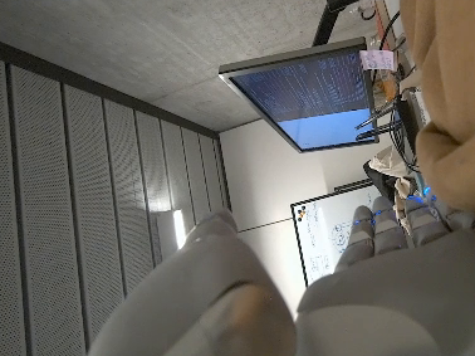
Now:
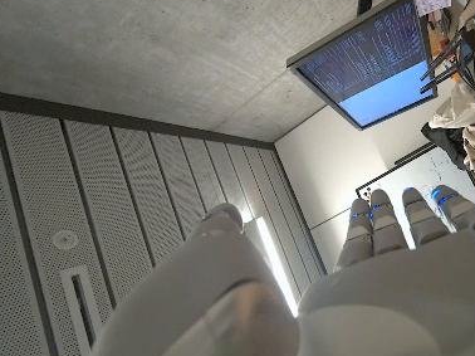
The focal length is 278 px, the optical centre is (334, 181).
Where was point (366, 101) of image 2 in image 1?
[306, 128]
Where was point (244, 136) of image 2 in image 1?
[185, 117]
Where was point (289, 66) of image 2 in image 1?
[222, 73]
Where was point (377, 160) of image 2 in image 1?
[320, 181]
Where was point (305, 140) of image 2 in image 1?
[253, 140]
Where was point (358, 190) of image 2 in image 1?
[293, 206]
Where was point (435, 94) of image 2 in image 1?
[377, 140]
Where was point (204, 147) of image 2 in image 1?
[132, 119]
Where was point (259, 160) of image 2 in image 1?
[197, 147]
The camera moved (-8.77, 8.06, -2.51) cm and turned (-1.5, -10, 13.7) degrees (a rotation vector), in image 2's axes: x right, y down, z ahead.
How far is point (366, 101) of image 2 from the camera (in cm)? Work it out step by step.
In image 1: (306, 128)
Lens distortion: small, but non-square pixels can throw off triangulation
Depth by eye ≈ 107.3 cm
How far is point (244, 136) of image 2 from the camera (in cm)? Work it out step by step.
In image 1: (185, 117)
Lens distortion: small, but non-square pixels can throw off triangulation
Depth by eye ≈ 241.2 cm
